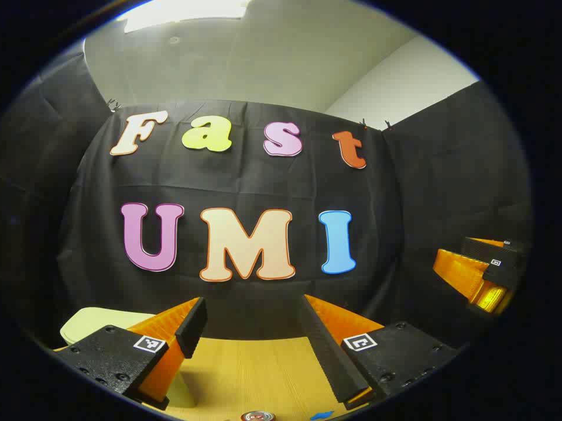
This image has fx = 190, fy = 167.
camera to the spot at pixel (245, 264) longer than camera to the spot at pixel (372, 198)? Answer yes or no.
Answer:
no
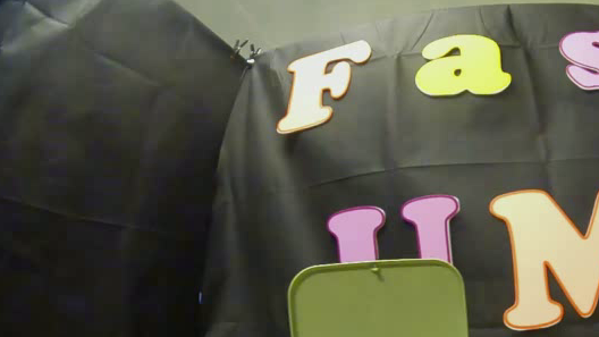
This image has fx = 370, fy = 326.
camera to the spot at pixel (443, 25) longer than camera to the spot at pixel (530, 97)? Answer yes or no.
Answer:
yes
